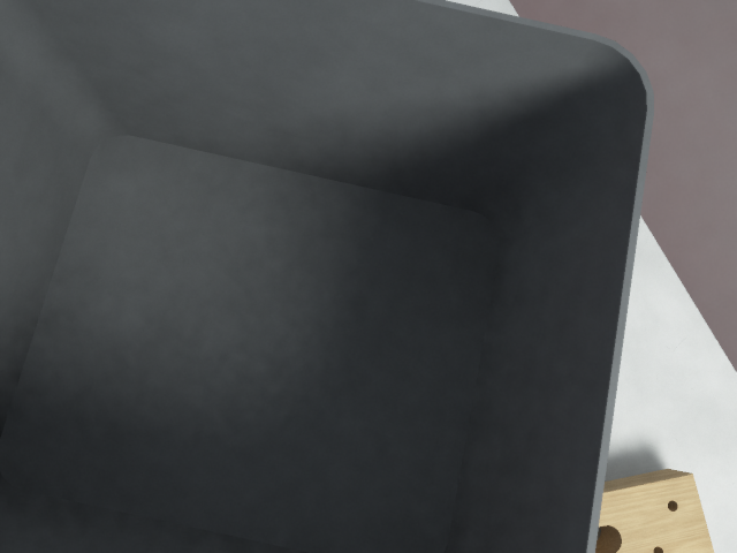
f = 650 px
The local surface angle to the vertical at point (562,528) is 0°.
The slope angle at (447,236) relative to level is 0°.
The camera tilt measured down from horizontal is 79°.
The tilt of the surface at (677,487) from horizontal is 0°.
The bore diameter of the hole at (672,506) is 0.007 m.
